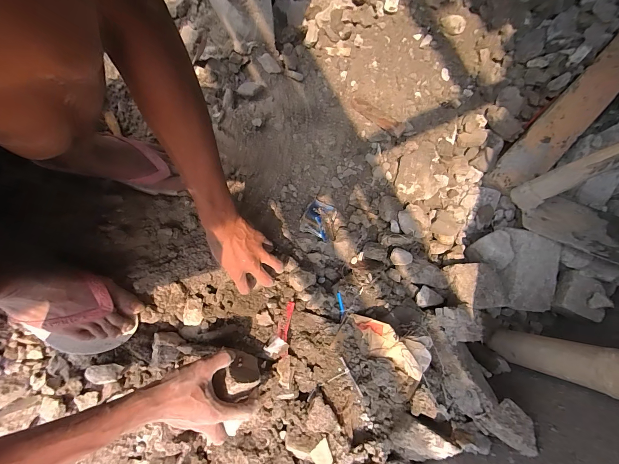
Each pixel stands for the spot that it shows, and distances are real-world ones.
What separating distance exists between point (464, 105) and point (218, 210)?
2.576ft

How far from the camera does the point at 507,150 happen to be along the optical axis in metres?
0.83

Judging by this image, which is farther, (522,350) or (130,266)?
(522,350)

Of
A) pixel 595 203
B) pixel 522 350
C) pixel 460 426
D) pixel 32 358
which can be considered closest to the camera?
pixel 32 358

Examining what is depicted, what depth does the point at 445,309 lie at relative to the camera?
0.53 metres

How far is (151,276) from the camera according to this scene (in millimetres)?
511

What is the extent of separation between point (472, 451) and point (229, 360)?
45.0 cm

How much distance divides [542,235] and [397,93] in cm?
52.7

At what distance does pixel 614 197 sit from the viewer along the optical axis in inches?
32.70

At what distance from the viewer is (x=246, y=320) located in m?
0.52

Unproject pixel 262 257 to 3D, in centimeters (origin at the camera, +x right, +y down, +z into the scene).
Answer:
(-7.7, 4.3, 47.6)

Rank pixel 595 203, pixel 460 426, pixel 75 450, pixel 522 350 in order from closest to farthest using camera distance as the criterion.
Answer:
1. pixel 75 450
2. pixel 460 426
3. pixel 522 350
4. pixel 595 203

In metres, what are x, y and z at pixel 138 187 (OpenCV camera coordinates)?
(-0.314, -0.081, 0.532)

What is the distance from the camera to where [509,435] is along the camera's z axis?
471 mm

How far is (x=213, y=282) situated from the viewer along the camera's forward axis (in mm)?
542

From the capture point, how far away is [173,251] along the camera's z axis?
21.35 inches

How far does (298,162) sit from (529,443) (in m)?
0.67

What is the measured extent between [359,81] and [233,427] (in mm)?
846

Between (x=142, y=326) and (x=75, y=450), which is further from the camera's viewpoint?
(x=142, y=326)

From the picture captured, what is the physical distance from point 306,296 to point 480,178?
61.5 centimetres

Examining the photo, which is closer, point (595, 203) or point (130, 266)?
point (130, 266)

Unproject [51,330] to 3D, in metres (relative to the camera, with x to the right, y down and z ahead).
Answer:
(-0.375, 0.143, 0.420)

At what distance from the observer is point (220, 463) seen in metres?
0.50
